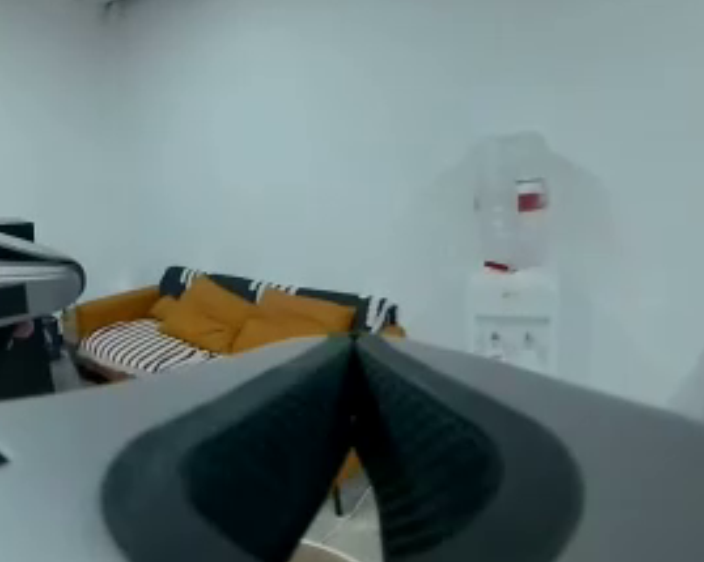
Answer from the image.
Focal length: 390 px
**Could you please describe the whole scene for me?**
The view looks past dark gripper fingers into a room with plain pale walls. An orange sofa with cushions and striped fabric stands on the left, and a white water dispenser stands on the right. Part of a dark and silver object is visible at the left edge.

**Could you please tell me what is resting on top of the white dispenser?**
A large clear water bottle

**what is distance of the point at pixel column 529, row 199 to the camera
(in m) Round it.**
1.2 metres.

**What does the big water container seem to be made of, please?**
It seems to be made of clear plastic.

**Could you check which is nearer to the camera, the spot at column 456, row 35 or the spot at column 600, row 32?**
The spot at column 600, row 32.

